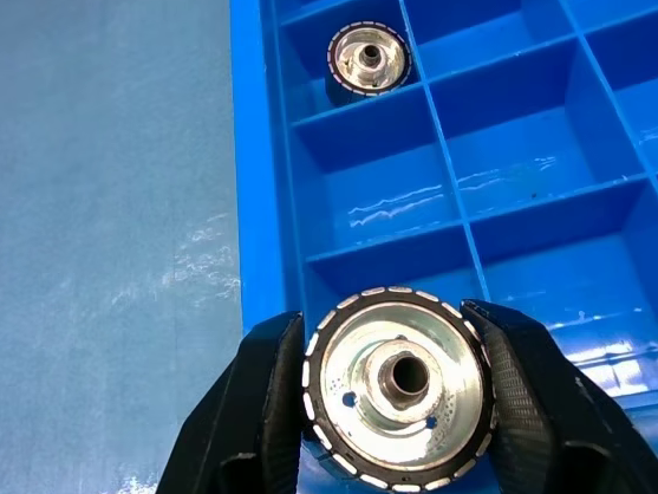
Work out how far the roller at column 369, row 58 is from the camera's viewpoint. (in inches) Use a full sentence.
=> The roller at column 369, row 58 appears at a camera distance of 7.0 inches.
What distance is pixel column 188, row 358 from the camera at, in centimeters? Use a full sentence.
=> Pixel column 188, row 358 appears at a camera distance of 21.2 centimeters.
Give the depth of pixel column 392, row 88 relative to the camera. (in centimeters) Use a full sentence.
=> Pixel column 392, row 88 appears at a camera distance of 17.5 centimeters.
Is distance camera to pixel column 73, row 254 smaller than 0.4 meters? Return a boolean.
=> true
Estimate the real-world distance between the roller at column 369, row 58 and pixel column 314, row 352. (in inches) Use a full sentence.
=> The Euclidean distance from the roller at column 369, row 58 to pixel column 314, row 352 measures 5.1 inches.
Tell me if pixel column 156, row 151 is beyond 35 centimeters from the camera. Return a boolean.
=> false
